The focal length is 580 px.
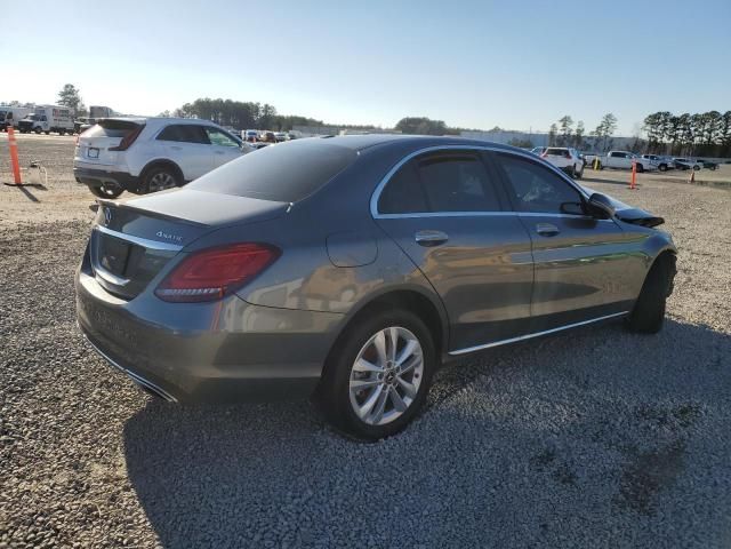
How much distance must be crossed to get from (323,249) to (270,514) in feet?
3.95

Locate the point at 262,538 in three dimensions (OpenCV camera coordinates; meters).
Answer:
(-0.43, 1.09, 2.39)

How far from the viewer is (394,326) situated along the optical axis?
309cm

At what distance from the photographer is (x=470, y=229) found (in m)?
3.45

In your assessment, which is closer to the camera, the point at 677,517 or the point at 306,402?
the point at 677,517

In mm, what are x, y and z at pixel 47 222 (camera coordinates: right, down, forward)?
(-4988, -815, 9094)

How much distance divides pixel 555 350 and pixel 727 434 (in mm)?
1376

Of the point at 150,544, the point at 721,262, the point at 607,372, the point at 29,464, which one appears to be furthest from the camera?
the point at 721,262

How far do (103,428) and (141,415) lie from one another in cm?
22

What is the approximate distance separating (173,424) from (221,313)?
107cm

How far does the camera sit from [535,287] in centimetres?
386

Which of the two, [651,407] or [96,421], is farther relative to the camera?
[651,407]

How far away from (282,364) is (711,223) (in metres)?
14.7

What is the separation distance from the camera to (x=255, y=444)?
310cm

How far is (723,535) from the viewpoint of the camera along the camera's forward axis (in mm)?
2570

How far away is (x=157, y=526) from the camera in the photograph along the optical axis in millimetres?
2410

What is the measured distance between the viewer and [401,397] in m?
3.24

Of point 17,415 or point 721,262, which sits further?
point 721,262

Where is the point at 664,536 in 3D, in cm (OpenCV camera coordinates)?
(131, 115, 254)

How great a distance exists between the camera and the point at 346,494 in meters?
2.72

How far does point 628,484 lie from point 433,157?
2083 millimetres

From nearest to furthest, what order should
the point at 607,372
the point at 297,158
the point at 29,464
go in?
the point at 29,464, the point at 297,158, the point at 607,372

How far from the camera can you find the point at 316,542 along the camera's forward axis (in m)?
2.39
